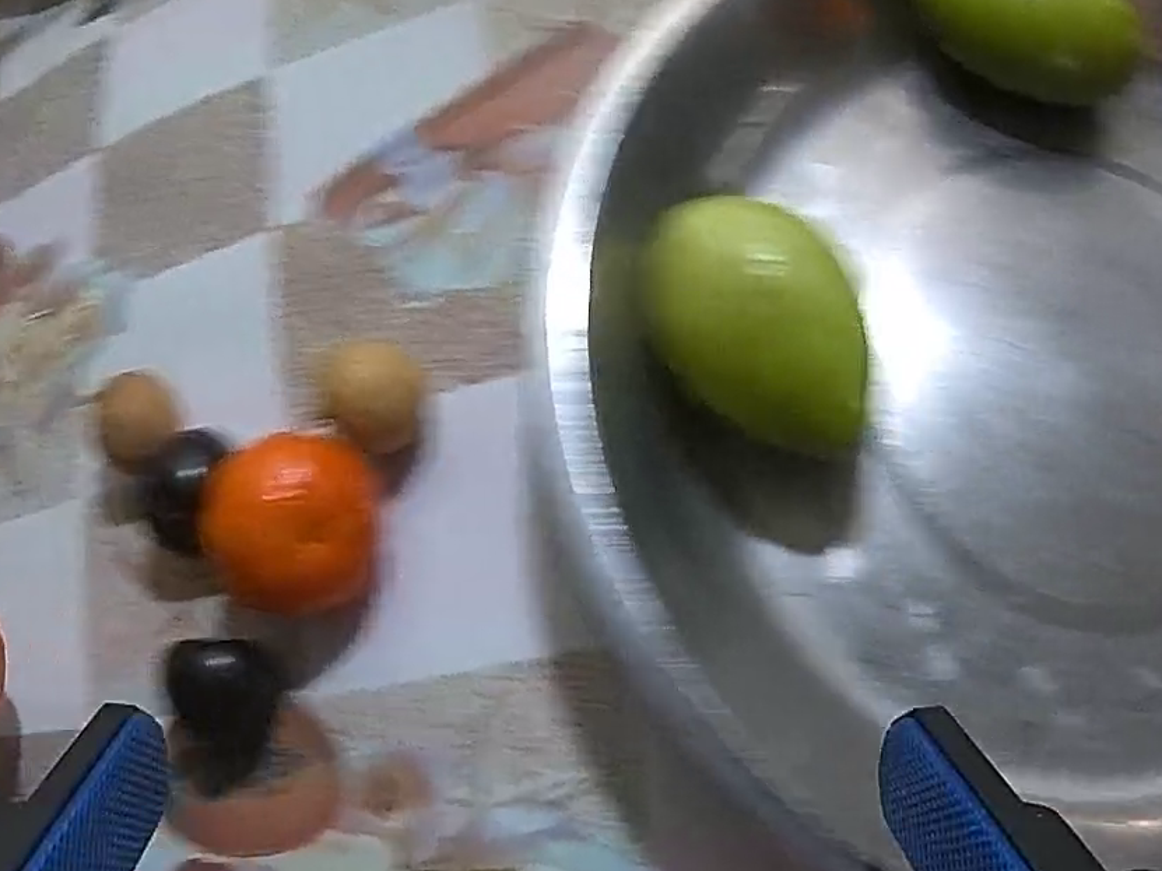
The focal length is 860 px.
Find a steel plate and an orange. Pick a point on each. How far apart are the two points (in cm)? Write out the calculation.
Steel plate: pixel (1099, 306), depth ≈ 15.6 cm
Orange: pixel (292, 520), depth ≈ 15.8 cm
Offset across the image ≈ 17.7 cm
Depth offset = 15.8 − 15.6 = 0.2 cm
Total distance = √(offset across the image² + depth offset²) = √(17.7² + 0.2²) = 17.7 cm
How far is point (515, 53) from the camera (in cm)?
21.3
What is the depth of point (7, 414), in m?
0.23
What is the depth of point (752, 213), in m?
0.15
